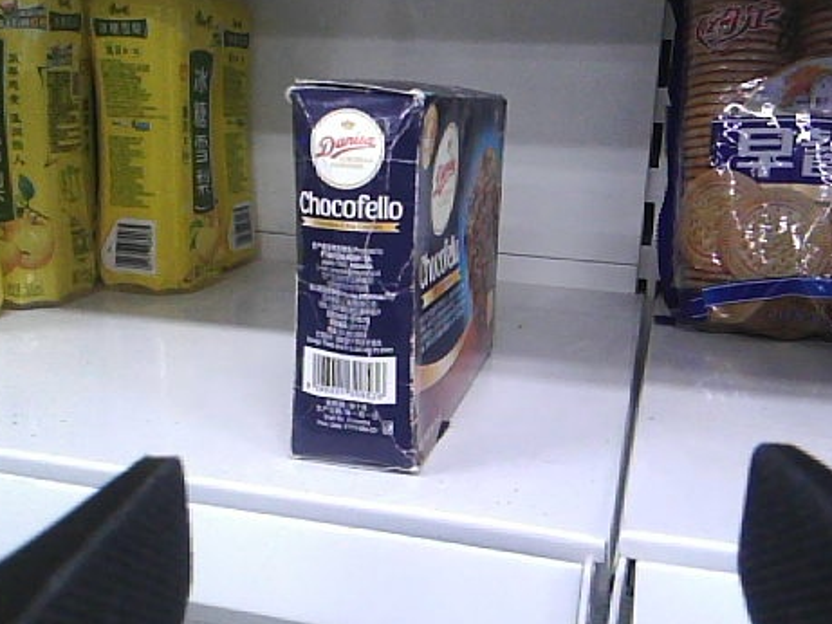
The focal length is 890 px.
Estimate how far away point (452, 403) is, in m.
0.334
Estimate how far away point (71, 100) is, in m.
0.470
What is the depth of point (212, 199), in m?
0.533
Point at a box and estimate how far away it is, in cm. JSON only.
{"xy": [397, 159], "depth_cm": 26.2}
